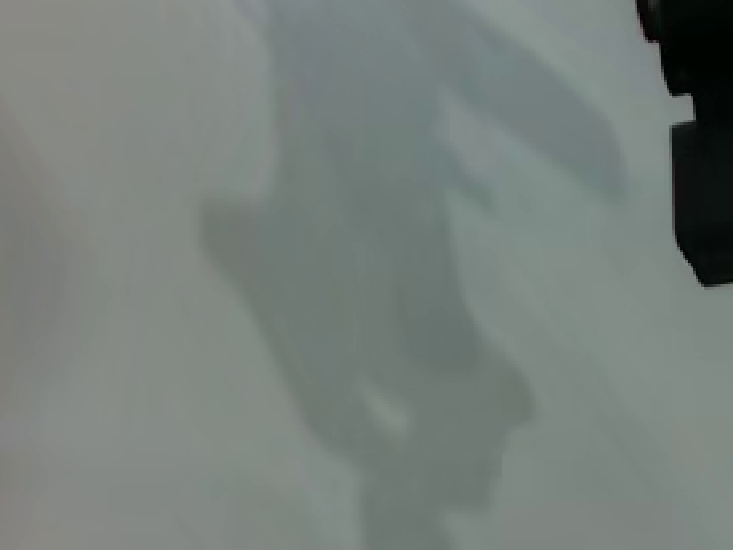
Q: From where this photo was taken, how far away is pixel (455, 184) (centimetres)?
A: Depth: 38.6 centimetres.
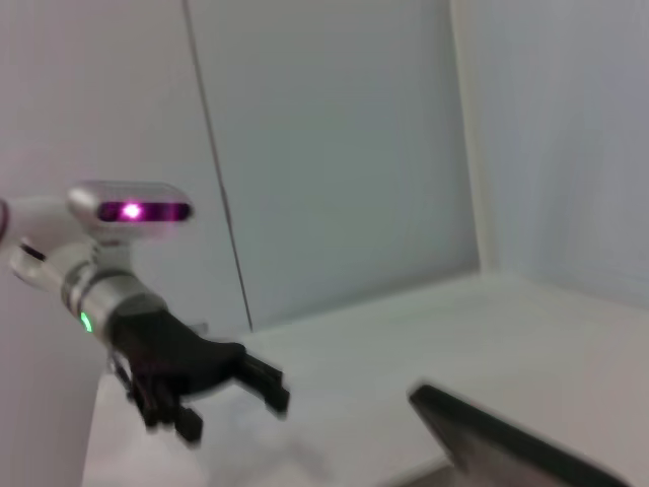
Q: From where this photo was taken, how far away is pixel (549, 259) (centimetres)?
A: Depth: 79.9 centimetres.
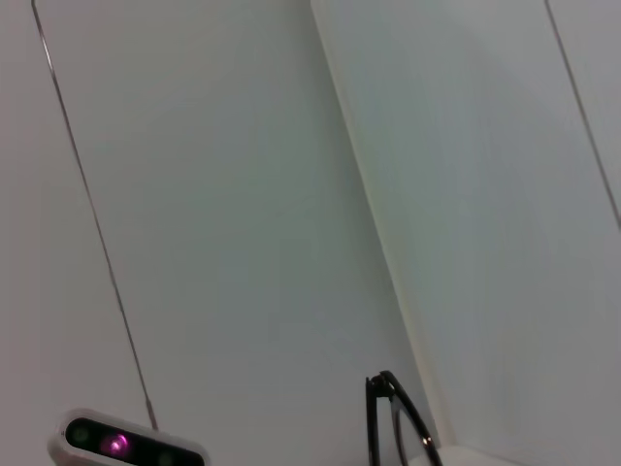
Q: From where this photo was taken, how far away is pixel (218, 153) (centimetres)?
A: Depth: 75.1 centimetres.
